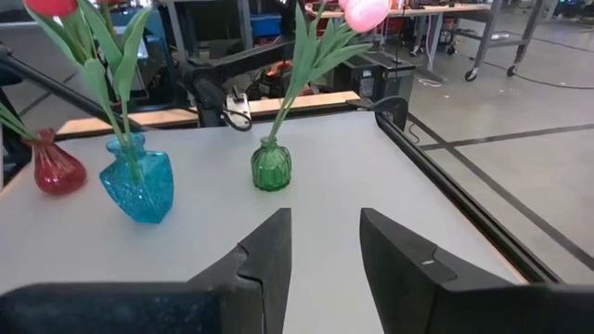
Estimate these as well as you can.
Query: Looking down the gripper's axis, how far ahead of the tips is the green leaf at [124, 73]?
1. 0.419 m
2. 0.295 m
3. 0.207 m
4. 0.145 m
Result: 3.
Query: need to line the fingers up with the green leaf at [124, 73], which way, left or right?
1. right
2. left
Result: 2.
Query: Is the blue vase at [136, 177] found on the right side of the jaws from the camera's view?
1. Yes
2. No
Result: 2.
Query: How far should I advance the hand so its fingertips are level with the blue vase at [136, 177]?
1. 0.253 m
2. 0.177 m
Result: 1.
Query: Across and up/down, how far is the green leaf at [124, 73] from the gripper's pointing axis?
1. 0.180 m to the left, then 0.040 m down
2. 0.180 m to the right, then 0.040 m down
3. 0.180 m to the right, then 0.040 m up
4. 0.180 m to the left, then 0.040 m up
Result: 4.
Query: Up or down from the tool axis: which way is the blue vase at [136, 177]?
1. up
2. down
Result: 2.
